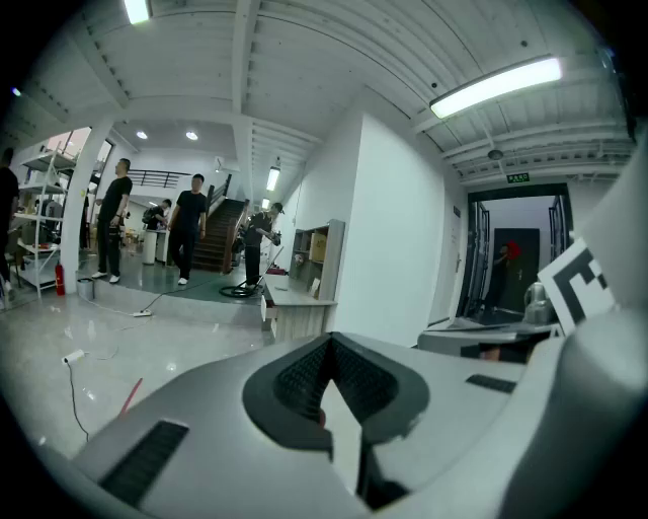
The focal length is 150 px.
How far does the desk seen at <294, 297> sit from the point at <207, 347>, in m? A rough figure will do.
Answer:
Roughly 1.11 m
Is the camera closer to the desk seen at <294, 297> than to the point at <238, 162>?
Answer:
Yes
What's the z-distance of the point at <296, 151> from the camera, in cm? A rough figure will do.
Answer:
Roughly 246 cm
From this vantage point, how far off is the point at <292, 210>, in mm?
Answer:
Roughly 3141 mm
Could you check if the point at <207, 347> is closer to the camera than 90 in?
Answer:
Yes
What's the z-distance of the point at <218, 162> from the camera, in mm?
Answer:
Roughly 3392 mm
